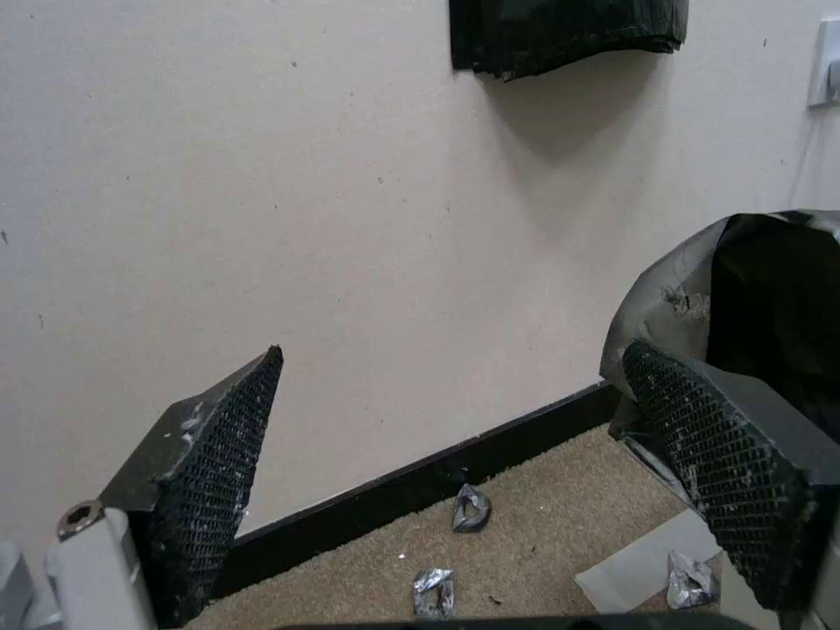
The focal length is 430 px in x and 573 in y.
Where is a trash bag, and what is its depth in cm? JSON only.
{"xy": [512, 40], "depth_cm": 43.5}
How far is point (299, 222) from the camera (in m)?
0.446
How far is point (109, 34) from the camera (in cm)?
35.4
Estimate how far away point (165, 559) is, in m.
0.076
